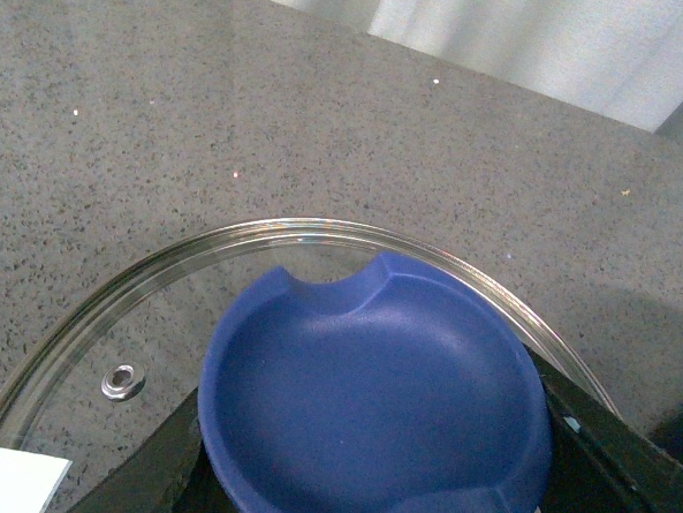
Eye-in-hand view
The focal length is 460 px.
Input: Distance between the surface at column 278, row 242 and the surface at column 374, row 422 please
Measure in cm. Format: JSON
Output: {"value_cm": 9.1}
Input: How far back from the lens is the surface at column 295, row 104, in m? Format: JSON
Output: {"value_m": 0.314}
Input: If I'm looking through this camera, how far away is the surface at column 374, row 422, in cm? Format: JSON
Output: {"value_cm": 8.0}
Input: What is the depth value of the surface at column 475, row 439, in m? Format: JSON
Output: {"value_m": 0.078}
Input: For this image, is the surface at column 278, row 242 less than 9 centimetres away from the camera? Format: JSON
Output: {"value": false}
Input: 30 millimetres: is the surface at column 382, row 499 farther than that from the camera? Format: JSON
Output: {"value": true}
